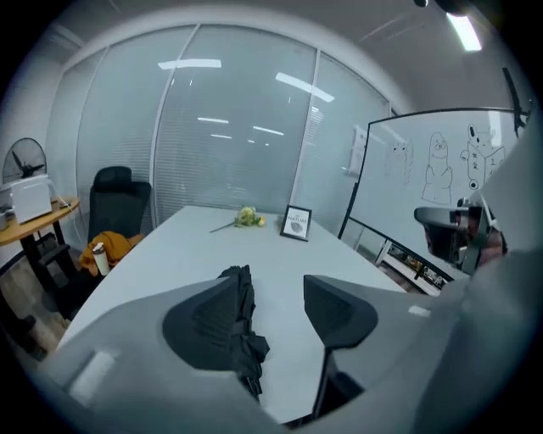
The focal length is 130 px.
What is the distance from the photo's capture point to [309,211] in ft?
2.49

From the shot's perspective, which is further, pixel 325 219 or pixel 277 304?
pixel 325 219

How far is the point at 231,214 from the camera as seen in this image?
87.6 centimetres

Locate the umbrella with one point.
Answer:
[243,298]

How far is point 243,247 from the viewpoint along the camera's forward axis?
1.666 feet

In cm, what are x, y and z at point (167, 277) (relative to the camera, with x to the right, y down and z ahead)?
(-28.8, 17.5, 28.0)

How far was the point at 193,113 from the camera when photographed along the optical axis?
673 mm

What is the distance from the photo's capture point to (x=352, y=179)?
1.16m

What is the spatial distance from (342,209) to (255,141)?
1068 millimetres

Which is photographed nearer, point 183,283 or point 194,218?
point 183,283

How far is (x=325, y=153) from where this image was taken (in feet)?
3.28

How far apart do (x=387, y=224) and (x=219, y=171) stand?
1252 mm

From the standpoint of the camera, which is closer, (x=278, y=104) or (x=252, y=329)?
(x=252, y=329)

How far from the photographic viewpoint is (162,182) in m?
0.77

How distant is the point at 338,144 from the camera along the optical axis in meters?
1.00

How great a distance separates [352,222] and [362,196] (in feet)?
1.67

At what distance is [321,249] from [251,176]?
27.12 inches

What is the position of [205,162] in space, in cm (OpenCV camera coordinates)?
(-46.0, -37.6, 81.5)
